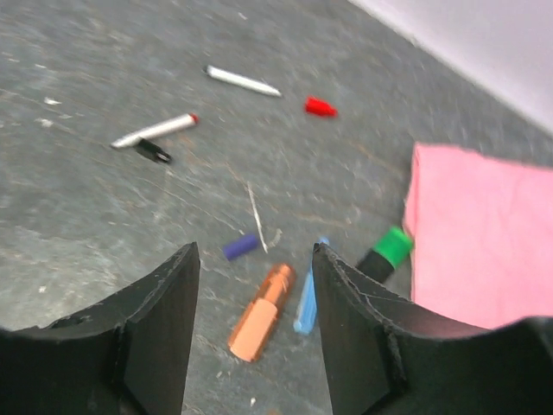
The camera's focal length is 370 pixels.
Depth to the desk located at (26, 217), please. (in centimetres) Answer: It's roughly 30.9 centimetres from the lens.
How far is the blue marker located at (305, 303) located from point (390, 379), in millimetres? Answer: Around 252 millimetres, point to point.
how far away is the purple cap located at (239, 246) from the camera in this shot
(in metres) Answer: The depth is 0.327 metres.
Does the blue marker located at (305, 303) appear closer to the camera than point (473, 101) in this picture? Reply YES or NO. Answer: YES
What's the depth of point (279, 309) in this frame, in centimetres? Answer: It's about 31.2 centimetres away.
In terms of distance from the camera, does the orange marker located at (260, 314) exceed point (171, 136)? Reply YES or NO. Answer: NO
